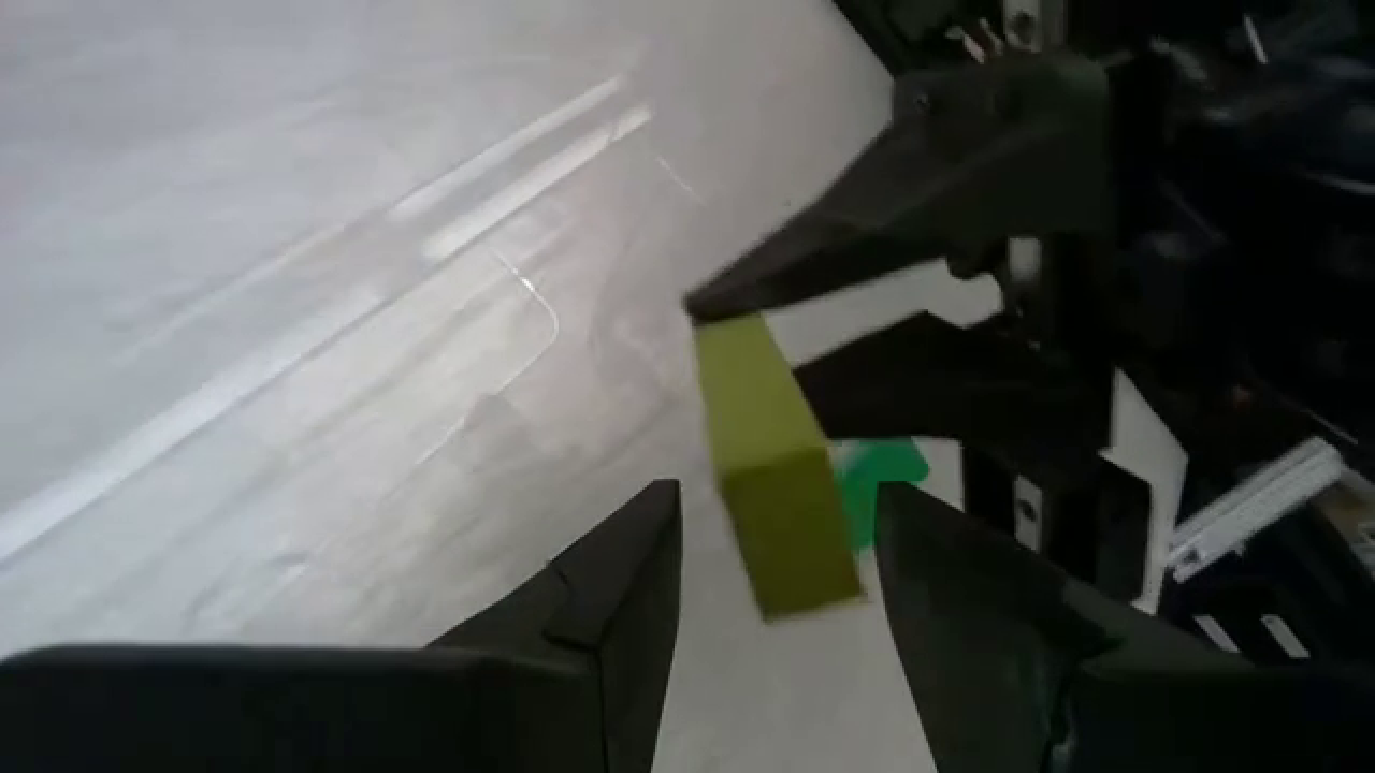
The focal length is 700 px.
The width across the green block near 776,482 works out to 1.5 cm.
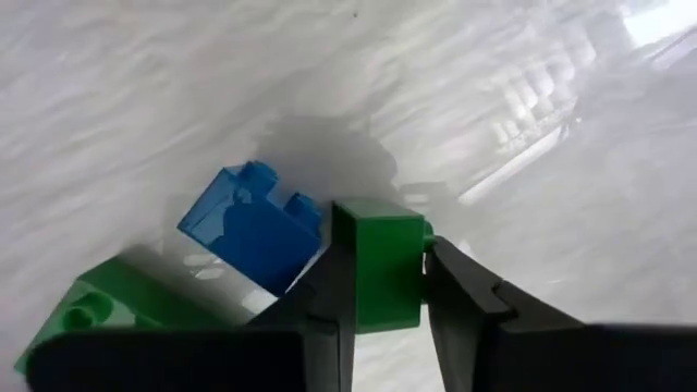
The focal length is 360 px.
The width across the translucent blue block near 255,227 works out to 3.3 cm.
